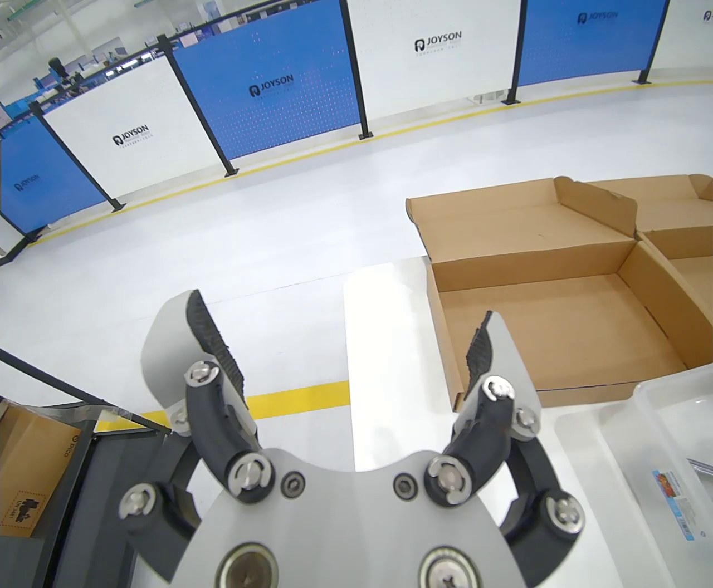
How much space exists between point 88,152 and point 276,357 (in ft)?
10.098

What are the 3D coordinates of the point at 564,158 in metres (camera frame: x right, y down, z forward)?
(1.477, -0.966, 1.716)

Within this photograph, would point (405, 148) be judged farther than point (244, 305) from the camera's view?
Yes

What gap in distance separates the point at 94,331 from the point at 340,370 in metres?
1.625

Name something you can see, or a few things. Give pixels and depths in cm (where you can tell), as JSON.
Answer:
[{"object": "clear tray", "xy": [674, 379]}, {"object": "blue fence panels", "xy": [271, 86], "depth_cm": 237.9}, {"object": "white fence panels", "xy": [437, 41], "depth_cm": 210.6}, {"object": "brown carton", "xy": [39, 446]}]

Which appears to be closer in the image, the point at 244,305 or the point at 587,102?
the point at 244,305

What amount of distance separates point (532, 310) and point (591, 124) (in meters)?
2.644

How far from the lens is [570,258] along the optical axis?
1.388 feet

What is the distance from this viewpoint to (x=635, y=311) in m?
0.368

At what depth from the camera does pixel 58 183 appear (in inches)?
99.78

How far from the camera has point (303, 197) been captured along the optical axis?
7.193ft

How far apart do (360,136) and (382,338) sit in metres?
2.870

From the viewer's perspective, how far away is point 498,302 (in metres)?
0.420

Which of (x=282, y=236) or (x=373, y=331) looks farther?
(x=282, y=236)

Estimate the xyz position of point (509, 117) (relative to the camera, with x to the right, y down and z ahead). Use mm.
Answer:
(1468, -1654, 2298)

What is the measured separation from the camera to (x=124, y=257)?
212.5cm

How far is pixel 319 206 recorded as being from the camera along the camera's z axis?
6.713 feet

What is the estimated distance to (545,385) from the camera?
32.6 cm
